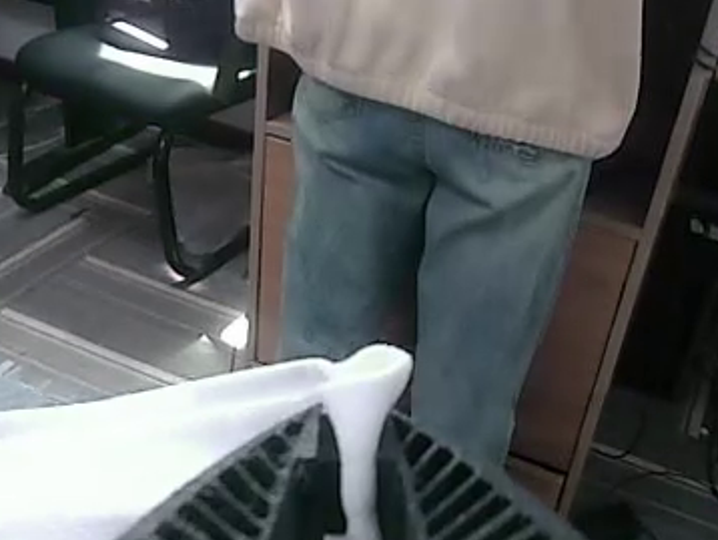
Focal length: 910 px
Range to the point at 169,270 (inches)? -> 76.4
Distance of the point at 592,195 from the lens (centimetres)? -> 115.2
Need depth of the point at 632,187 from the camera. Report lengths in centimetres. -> 117.5
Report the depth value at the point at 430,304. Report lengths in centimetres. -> 104.2
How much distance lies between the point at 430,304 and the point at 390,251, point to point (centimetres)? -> 7.6
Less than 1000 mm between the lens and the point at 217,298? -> No
